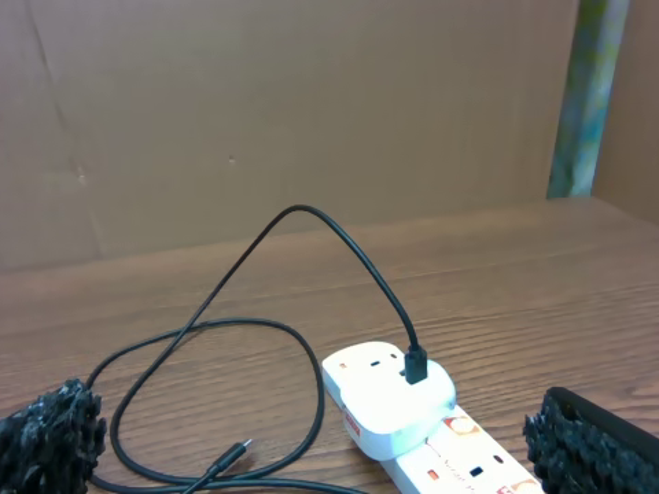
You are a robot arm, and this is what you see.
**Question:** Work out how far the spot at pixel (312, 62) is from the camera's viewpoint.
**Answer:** 56.5 centimeters

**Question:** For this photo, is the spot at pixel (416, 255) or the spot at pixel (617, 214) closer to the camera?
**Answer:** The spot at pixel (416, 255)

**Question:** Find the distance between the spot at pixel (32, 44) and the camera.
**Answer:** 49.9 centimeters

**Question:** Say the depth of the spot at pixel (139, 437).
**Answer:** 32.3 centimeters

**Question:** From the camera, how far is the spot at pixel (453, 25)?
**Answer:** 58.1 centimeters

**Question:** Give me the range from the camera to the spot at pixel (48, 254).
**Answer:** 59.4 centimeters

